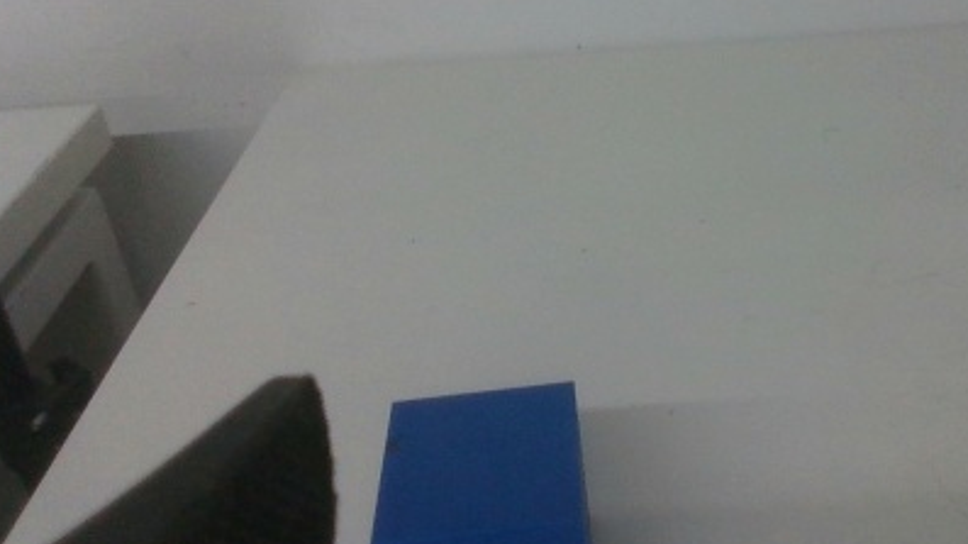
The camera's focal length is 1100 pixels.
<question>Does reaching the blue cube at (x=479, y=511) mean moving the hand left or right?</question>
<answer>left</answer>
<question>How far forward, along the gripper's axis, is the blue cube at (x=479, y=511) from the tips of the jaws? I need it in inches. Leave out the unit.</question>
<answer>4.9</answer>
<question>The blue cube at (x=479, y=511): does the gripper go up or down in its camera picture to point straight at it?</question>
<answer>down</answer>
